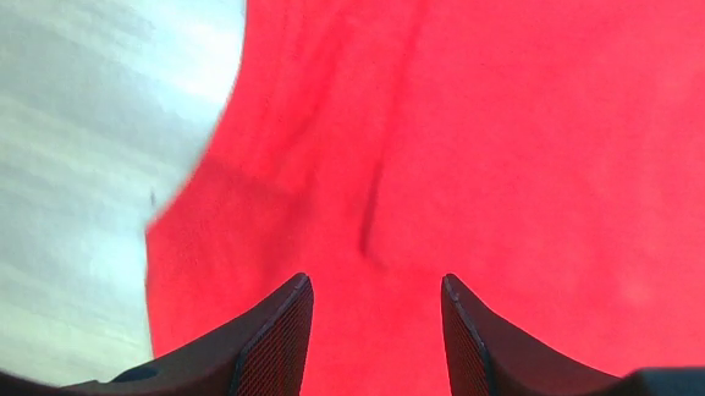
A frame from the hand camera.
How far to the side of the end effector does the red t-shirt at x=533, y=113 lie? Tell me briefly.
Approximately 7.5 cm to the right.
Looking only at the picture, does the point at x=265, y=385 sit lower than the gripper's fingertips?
Yes.
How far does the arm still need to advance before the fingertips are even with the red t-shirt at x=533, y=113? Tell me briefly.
11.2 cm more.
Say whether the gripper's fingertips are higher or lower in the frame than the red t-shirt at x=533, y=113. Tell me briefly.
In the frame, the gripper's fingertips appear lower than the red t-shirt at x=533, y=113.
